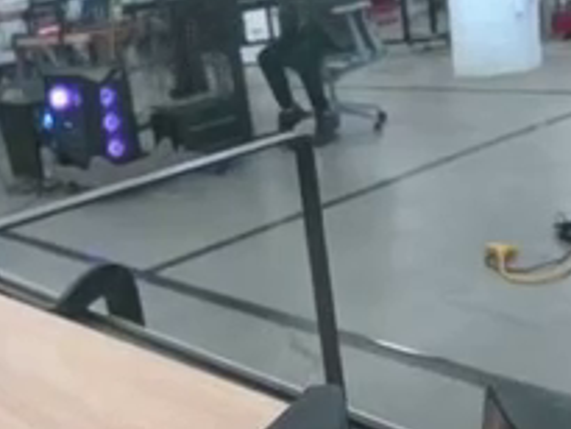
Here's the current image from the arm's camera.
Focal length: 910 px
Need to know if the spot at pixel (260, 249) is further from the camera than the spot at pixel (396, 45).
no

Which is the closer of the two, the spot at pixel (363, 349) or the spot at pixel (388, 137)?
the spot at pixel (363, 349)

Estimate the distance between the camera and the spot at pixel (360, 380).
8.3 feet

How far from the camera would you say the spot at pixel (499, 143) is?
15.9 feet

